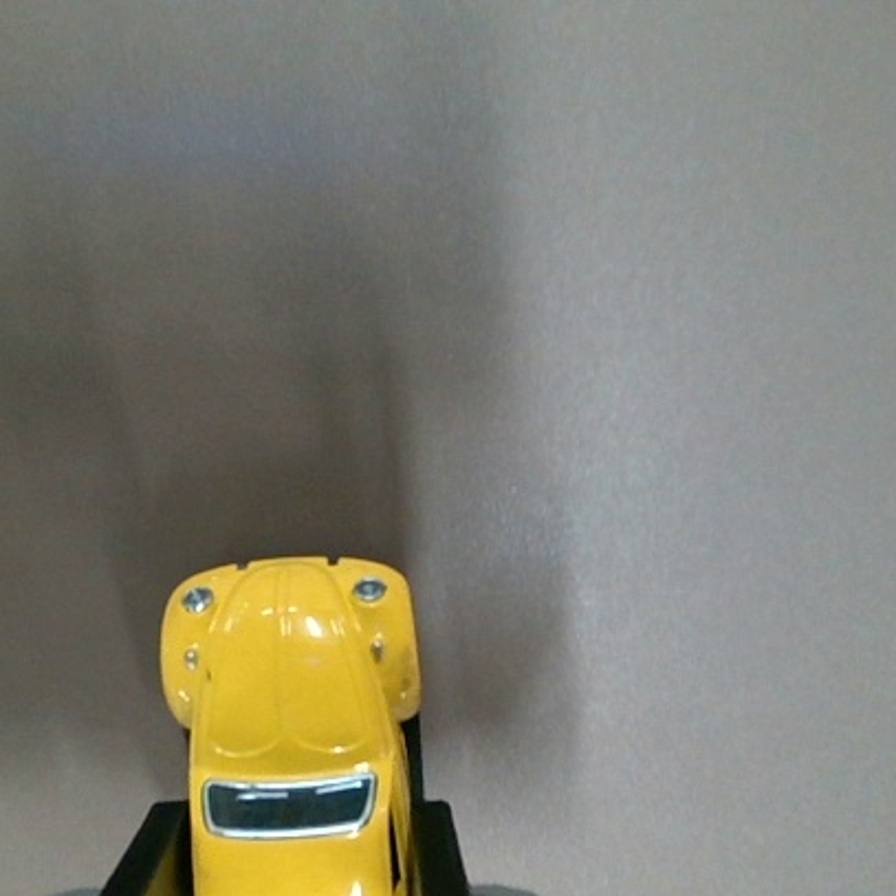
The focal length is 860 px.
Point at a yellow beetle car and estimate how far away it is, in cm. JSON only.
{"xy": [291, 817], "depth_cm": 13.2}
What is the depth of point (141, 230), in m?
0.151
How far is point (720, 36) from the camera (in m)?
0.141
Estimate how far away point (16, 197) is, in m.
0.152
